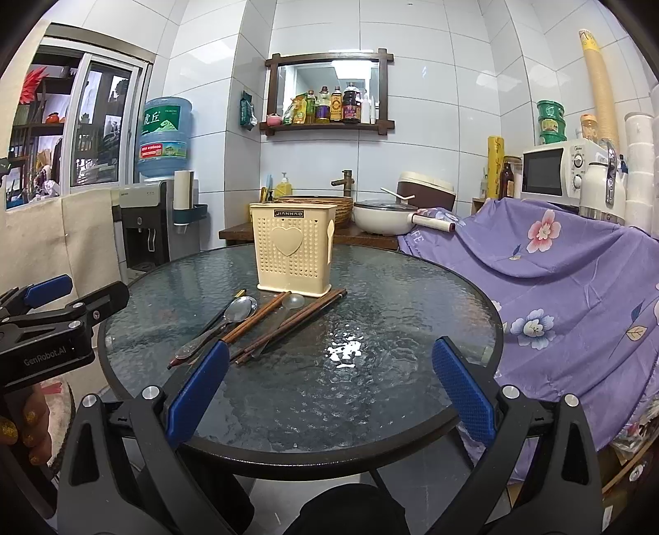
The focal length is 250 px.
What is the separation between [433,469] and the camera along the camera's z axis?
0.540m

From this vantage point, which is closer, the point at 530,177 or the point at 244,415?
the point at 244,415

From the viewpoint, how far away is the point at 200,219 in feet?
3.439

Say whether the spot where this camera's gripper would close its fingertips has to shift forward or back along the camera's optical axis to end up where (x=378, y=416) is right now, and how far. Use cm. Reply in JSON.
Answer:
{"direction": "forward", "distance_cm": 6.7}

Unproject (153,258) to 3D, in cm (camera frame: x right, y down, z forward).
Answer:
(-81.6, -3.1, 97.2)

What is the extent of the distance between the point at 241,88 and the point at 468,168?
4.410 ft

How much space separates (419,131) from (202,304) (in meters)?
1.396

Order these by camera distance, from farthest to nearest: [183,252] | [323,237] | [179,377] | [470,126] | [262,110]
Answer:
[262,110] → [470,126] → [183,252] → [323,237] → [179,377]

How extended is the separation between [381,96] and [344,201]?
720 millimetres

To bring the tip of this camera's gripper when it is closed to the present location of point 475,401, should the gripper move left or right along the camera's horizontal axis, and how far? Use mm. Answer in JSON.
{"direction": "right", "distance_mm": 49}

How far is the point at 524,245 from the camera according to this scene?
0.687 metres

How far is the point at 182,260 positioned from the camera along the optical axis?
0.635 m

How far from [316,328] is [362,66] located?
1.537 m

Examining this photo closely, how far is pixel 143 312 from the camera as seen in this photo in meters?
0.341

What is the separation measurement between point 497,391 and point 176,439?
106 mm

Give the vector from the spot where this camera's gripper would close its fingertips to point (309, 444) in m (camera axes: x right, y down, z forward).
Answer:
(-0.016, 0.106, 0.035)

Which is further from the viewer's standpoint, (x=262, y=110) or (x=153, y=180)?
(x=262, y=110)

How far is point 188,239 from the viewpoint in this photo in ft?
3.577

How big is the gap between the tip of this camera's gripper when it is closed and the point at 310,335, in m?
0.209

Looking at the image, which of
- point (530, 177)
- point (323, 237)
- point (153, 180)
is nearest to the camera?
point (323, 237)

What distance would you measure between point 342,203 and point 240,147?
637 millimetres

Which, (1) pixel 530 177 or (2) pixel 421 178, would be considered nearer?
(1) pixel 530 177

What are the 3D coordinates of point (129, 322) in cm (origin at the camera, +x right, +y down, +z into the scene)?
(-32.2, 9.1, 30.7)

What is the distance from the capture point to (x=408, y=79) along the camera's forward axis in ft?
3.754

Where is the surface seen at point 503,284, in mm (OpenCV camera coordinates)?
(550, 60, 661)

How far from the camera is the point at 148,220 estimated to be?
892 mm

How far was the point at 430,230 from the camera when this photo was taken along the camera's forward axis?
3.069 feet
